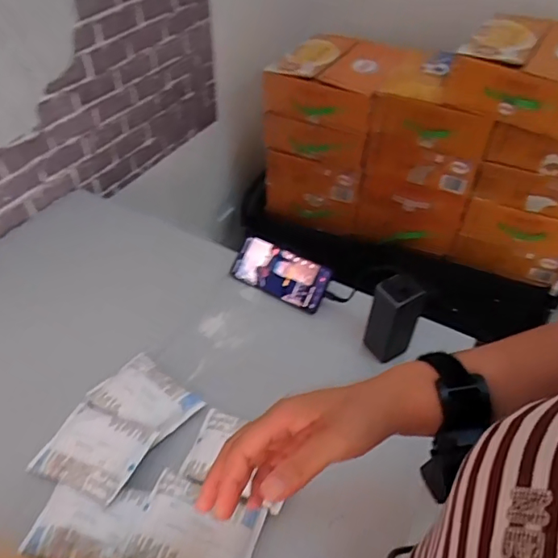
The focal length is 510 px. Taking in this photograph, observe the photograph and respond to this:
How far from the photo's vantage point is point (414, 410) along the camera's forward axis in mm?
364

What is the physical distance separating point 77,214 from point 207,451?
2.148 ft

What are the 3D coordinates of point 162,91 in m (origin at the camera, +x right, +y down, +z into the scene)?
(-0.270, -0.434, 1.175)

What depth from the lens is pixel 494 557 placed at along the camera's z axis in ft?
0.76

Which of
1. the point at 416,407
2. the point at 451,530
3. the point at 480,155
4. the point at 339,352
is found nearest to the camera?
the point at 451,530

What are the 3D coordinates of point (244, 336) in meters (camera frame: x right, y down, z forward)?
(-0.052, 0.087, 0.770)

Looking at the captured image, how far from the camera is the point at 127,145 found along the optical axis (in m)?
1.12

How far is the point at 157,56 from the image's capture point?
1099 millimetres

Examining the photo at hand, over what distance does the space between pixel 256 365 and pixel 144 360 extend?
15.8cm

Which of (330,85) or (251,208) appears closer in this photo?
(330,85)

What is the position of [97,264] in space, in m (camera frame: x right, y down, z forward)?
(-0.405, -0.032, 1.136)

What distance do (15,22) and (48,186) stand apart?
0.942 ft

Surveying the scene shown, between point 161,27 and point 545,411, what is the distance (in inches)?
43.12

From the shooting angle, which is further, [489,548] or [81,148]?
[81,148]

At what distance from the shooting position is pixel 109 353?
1.21 metres

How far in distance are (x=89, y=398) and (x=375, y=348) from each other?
404mm

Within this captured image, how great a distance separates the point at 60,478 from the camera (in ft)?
1.95

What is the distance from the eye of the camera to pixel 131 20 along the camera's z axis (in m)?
1.00

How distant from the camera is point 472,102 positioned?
1.06m

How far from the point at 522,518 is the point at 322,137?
115.0cm

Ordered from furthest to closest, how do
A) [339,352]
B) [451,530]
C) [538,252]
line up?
[538,252] > [339,352] > [451,530]

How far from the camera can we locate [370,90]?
3.803 feet
